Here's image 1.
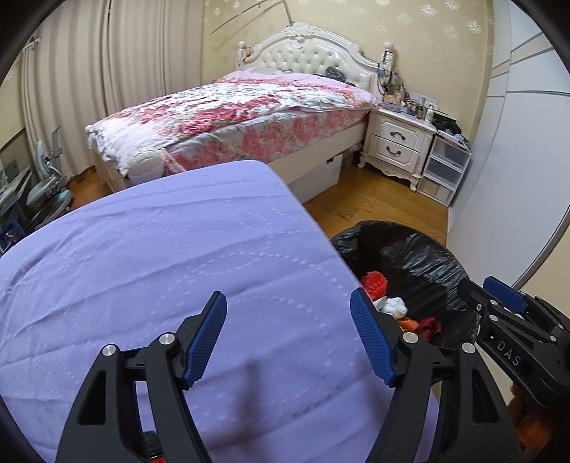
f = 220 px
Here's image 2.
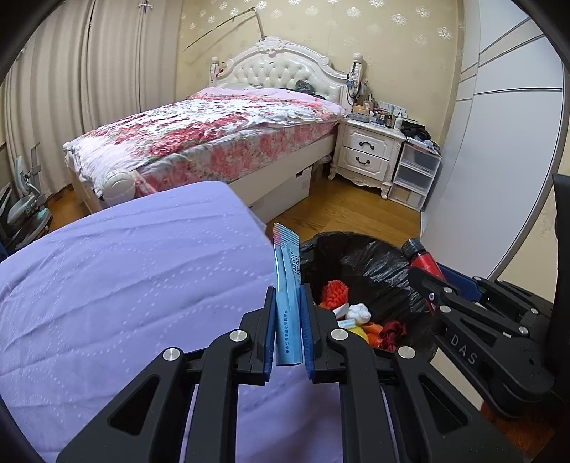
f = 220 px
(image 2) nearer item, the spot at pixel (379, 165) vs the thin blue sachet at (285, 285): the thin blue sachet at (285, 285)
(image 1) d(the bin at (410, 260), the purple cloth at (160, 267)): 38 centimeters
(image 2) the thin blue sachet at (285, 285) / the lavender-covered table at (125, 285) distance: 19 centimeters
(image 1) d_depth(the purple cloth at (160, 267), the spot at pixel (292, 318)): 3 centimeters
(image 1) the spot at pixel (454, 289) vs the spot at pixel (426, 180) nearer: the spot at pixel (454, 289)
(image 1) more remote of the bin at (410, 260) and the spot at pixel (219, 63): the spot at pixel (219, 63)
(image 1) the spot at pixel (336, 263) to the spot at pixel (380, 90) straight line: 202 centimeters
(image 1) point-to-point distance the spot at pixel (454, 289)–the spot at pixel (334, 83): 166 centimeters
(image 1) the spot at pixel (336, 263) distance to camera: 20 centimeters
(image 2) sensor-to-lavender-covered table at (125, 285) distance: 18 centimeters
